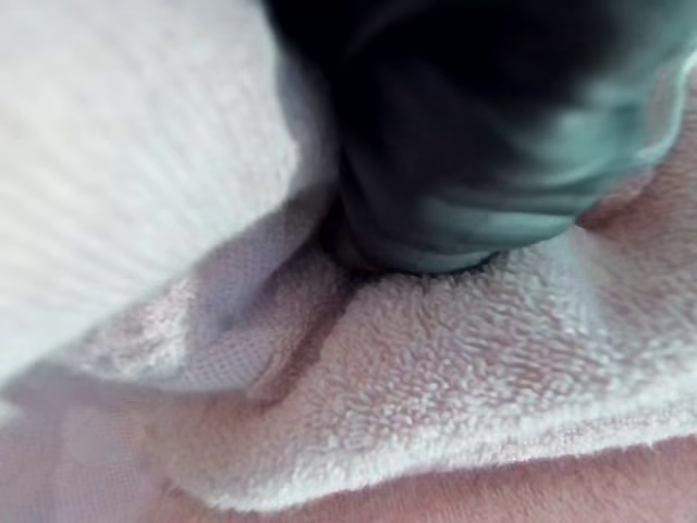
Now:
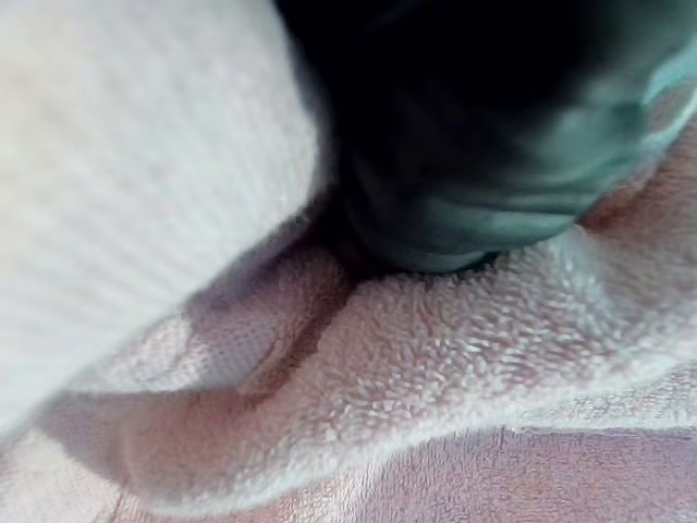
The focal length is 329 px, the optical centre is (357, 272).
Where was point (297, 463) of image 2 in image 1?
moved
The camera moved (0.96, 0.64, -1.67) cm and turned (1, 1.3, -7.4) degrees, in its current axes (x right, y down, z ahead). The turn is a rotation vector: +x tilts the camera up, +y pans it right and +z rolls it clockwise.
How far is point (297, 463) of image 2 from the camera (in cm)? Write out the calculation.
Same point in image 1: it moved, so can't triangulate
Depth ≈ 6.1 cm
